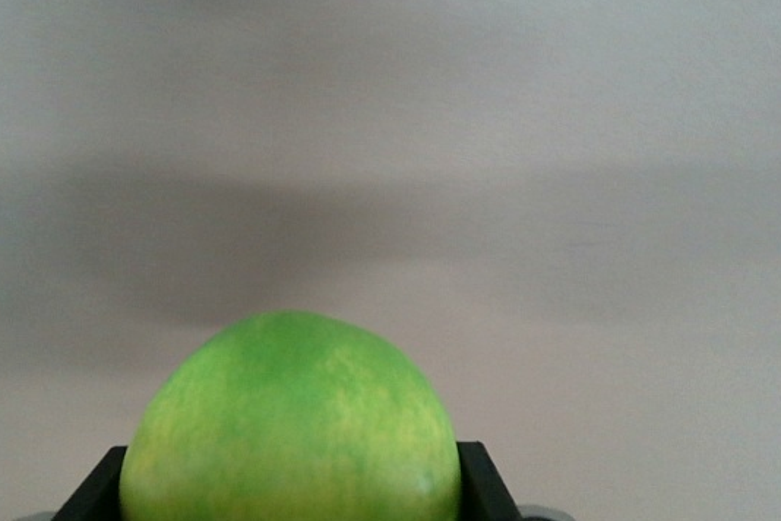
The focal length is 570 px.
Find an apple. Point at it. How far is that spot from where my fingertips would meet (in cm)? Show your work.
Where the fingertips would meet: pixel (298, 457), depth ~ 16.4 cm
Apple: pixel (291, 469), depth ~ 11.1 cm
Forward = object depth - fingertip depth = 11.1 - 16.4 = -5.3 cm
Right of the fingertips ~ 0.2 cm
Down from the fingertips ~ -1.7 cm
Straight-line distance = sqrt(forward**2 + right**2 + down**2) = sqrt((-5.3)**2 + 0.2**2 + (-1.7)**2) = 5.6 cm
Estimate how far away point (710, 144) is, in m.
0.236
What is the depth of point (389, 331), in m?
0.293
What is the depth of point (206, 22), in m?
0.220
